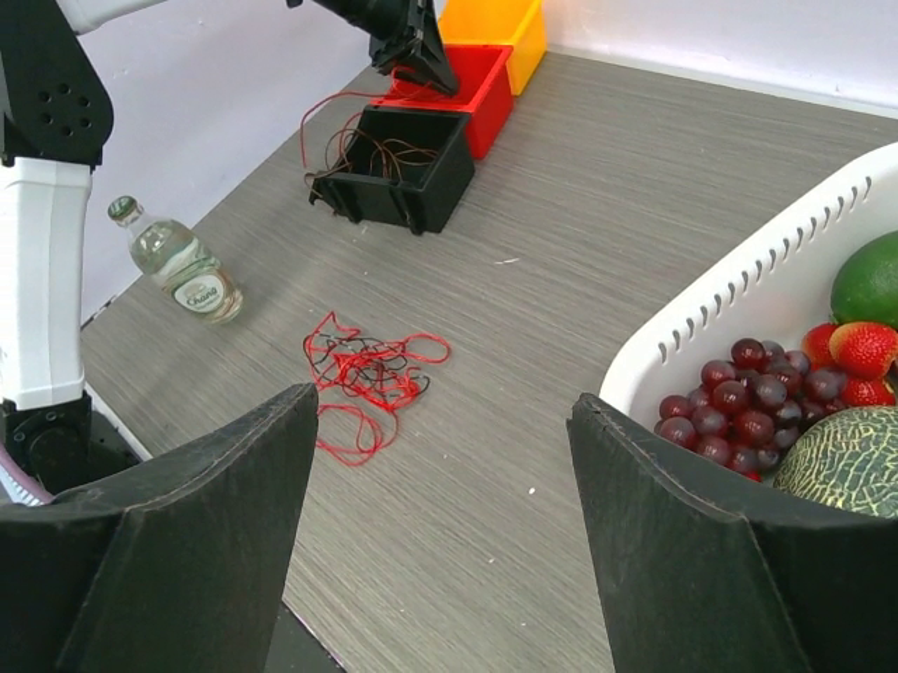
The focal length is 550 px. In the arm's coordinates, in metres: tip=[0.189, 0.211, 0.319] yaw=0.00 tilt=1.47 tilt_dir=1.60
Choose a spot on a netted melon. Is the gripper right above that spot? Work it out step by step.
Netted melon: pixel (839, 466)
Going straight down, the gripper lands at: (560, 588)
Gap right in the image ≈ 0.164 m
Gap up in the image ≈ 0.036 m
Image right, in the arm's axes = (cos(yaw), sin(yaw)) = (cos(0.00), sin(0.00)) = (1.000, 0.000)
Image up, in the arm's axes = (-sin(yaw), cos(yaw)) = (0.000, 1.000)
Move = gap right × image right + gap up × image up = 0.164 × (1.000, 0.000) + 0.036 × (0.000, 1.000) = (0.164, 0.036) m
Target = tip + move = (0.189, 0.211) + (0.164, 0.036) = (0.353, 0.247) m
Length of the move = √(0.164² + 0.036²) = 0.168 m
Lined up (within 0.02 m)? 0.168 ≥ 0.02, so no
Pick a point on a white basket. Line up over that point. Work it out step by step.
White basket: pixel (765, 290)
Going straight down, the gripper lands at: (560, 588)
Gap right in the image ≈ 0.160 m
Gap up in the image ≈ 0.152 m
Image right, in the arm's axes = (cos(yaw), sin(yaw)) = (cos(0.00), sin(0.00)) = (1.000, 0.000)
Image up, in the arm's axes = (-sin(yaw), cos(yaw)) = (0.000, 1.000)
Move = gap right × image right + gap up × image up = 0.160 × (1.000, 0.000) + 0.152 × (0.000, 1.000) = (0.160, 0.152) m
Target = tip + move = (0.189, 0.211) + (0.160, 0.152) = (0.349, 0.363) m
Length of the move = √(0.160² + 0.152²) = 0.221 m
Already lined up (within 0.02 m)? 0.221 ≥ 0.02, so no
